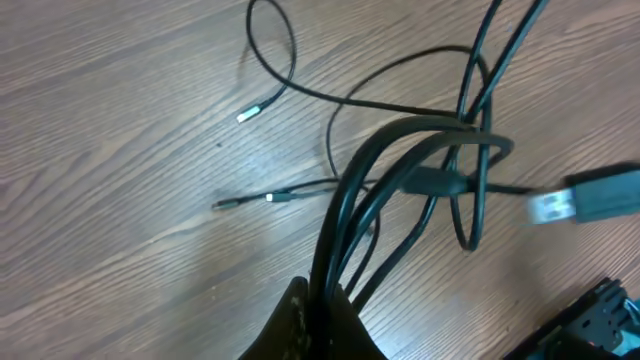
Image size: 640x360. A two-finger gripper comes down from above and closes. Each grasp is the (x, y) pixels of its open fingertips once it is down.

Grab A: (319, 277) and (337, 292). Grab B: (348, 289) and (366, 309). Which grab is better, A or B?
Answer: B

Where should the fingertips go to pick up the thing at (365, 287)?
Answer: [[345, 309], [388, 269]]

